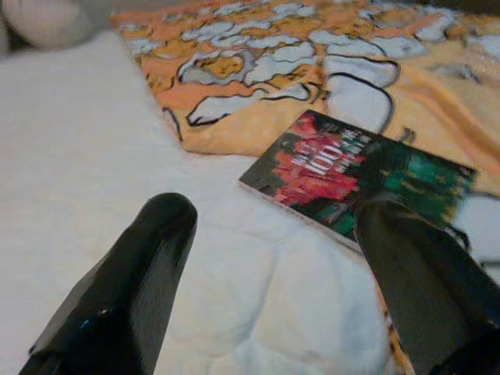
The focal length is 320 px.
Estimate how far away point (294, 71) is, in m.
0.59
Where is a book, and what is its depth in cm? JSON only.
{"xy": [351, 173], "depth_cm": 33.4}
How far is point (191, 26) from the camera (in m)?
0.90
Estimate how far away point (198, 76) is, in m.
0.60
